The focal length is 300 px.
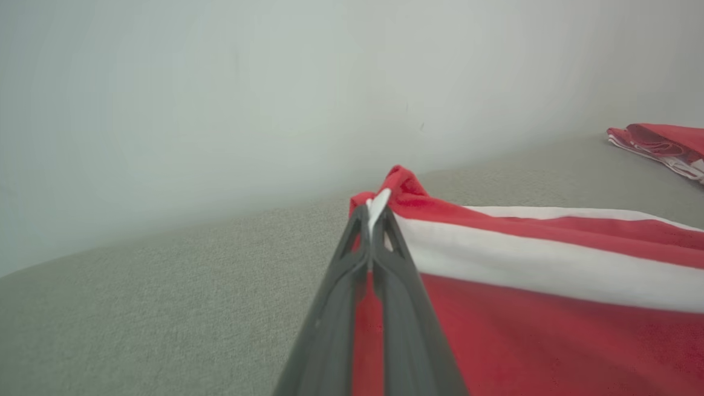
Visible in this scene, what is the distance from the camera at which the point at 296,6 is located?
1.244 ft

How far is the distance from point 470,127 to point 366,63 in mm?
248

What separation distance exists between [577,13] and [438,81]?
0.29m

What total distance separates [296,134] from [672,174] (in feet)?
1.76

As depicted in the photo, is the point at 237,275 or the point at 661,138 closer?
the point at 237,275

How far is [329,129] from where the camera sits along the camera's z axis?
479 millimetres

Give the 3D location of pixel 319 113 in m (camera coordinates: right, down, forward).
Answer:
(-0.050, -0.131, 0.460)

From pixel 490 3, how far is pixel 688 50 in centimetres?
58.8

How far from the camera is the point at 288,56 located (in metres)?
0.41

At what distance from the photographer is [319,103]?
45.2cm

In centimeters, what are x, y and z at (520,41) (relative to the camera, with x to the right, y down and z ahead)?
(29.2, -27.3, 49.3)

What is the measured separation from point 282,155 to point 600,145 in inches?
20.37

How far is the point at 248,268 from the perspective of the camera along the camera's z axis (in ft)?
0.88

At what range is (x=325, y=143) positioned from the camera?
49.1cm

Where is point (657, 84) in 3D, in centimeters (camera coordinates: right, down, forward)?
(72.7, -27.2, 63.4)

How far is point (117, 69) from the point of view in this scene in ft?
1.17

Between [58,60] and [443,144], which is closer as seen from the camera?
[58,60]

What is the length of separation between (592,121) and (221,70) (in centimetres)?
76.8

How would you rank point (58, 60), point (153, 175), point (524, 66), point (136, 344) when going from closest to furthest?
point (136, 344) → point (58, 60) → point (153, 175) → point (524, 66)

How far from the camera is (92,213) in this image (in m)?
0.43

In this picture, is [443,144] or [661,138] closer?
[661,138]

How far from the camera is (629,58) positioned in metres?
0.58

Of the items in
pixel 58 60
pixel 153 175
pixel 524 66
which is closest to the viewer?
pixel 58 60
